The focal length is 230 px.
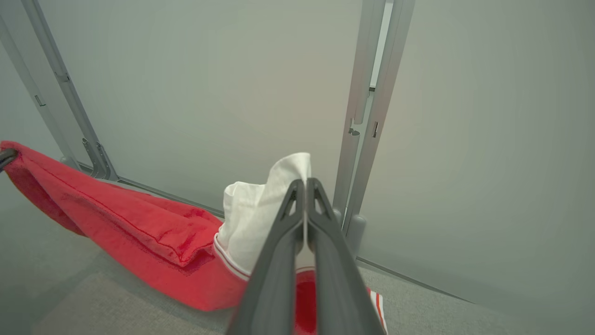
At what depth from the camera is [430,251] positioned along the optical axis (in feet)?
1.560

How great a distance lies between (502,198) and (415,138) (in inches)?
6.91

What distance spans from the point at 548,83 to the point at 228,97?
1.596 feet

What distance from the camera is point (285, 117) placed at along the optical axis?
0.426 metres

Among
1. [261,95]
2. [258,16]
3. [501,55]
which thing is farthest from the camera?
[261,95]

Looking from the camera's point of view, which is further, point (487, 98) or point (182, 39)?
point (182, 39)

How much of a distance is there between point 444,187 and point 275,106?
32.7 centimetres

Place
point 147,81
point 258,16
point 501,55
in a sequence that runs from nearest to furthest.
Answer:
point 501,55 → point 258,16 → point 147,81

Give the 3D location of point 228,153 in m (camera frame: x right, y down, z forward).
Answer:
(-0.157, -0.029, 0.533)

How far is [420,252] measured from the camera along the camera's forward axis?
19.19 inches

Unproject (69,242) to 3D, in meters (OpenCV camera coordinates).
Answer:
(-0.355, 0.119, 0.345)

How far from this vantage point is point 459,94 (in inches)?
12.27

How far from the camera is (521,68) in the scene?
10.82 inches

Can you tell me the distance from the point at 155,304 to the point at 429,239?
1.569 feet

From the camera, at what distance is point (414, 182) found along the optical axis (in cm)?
40.2

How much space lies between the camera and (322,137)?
432mm

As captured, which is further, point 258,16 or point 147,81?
point 147,81

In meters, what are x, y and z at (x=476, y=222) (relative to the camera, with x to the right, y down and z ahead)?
(0.321, 0.100, 0.400)

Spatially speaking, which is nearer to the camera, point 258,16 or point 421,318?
point 421,318

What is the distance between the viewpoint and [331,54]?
0.346 meters

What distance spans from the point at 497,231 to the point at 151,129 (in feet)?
2.545

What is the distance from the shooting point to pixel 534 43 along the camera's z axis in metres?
0.259

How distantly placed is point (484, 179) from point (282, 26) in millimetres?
397
